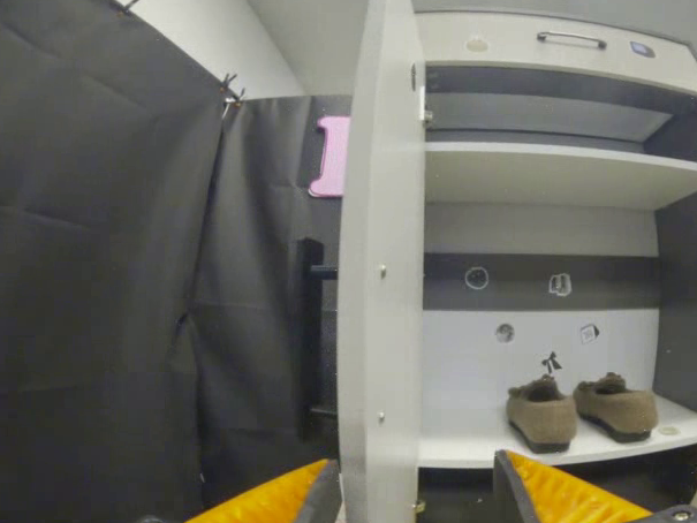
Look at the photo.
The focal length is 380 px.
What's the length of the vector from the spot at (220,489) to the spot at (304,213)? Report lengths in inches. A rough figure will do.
37 in.

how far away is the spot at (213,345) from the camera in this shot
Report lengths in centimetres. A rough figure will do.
90 cm.

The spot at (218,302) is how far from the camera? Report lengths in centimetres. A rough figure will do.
90 cm.

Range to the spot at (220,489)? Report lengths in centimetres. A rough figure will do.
87 cm.

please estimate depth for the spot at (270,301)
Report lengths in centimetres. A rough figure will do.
89 cm.

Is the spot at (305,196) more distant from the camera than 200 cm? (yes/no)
No.

